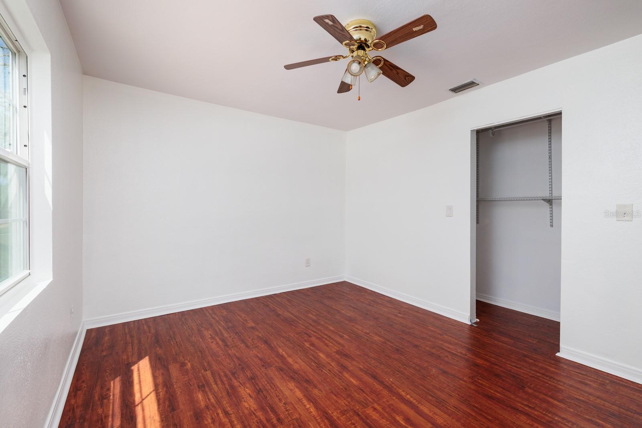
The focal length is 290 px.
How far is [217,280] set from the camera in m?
3.66

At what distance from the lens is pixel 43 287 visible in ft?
4.83

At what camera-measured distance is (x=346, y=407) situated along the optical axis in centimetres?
183

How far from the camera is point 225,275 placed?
3721 millimetres

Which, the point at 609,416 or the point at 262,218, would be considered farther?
the point at 262,218

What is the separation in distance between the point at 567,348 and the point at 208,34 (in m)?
3.80

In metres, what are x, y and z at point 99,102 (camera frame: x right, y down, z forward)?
(-2.24, -1.13, 2.93)

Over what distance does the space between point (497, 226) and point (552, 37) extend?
2.28 m

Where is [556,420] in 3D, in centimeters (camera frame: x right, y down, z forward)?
(139, 123, 171)

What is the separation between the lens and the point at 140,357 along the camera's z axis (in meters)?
2.40

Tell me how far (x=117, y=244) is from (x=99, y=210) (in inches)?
14.9

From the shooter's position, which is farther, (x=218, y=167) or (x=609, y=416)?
(x=218, y=167)

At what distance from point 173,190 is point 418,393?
312 cm

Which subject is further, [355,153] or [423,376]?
[355,153]

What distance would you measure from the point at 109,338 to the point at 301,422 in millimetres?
2111

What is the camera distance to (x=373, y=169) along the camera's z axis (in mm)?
4387

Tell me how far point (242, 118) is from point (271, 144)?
51 cm

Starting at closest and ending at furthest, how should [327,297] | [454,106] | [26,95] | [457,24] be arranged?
[26,95] → [457,24] → [454,106] → [327,297]

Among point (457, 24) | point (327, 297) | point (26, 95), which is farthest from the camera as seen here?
point (327, 297)

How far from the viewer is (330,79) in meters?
2.81

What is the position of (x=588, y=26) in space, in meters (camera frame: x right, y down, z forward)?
(1.84, -1.29, 1.99)

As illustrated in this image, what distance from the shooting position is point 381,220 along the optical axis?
4.25 metres

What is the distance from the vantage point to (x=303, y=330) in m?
2.93
